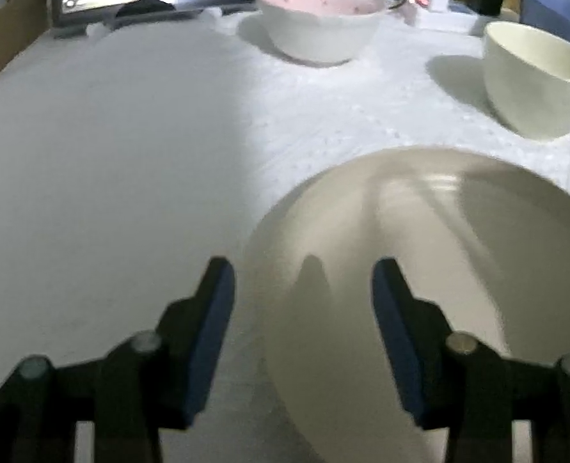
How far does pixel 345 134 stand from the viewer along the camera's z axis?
0.252 meters

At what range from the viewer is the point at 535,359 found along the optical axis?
14.3 centimetres

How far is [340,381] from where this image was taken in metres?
0.140

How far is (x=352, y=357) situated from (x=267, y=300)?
4.0 cm

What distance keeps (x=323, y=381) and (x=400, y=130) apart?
188mm

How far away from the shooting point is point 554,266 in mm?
178

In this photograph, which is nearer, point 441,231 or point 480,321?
point 480,321

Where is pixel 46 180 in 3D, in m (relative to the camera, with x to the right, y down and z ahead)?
(-0.146, -0.026, 0.207)

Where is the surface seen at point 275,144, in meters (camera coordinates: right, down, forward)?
(-0.006, -0.054, 0.241)

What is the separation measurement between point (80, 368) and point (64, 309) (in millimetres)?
90

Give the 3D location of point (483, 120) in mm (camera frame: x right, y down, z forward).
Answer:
(160, -85, 276)

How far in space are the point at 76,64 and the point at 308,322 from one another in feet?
1.046

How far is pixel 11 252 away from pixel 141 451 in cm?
16.7

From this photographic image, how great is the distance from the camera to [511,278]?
0.568 feet

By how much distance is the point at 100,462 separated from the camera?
2.02 inches

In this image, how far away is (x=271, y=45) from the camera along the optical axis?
34.5cm

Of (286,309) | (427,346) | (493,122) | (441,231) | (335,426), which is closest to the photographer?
(427,346)

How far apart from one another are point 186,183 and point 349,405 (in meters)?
0.142

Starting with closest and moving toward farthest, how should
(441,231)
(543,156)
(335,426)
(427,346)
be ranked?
(427,346), (335,426), (441,231), (543,156)

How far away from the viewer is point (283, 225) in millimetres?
169

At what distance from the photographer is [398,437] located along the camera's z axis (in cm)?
12.5

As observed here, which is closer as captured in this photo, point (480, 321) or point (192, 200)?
point (480, 321)
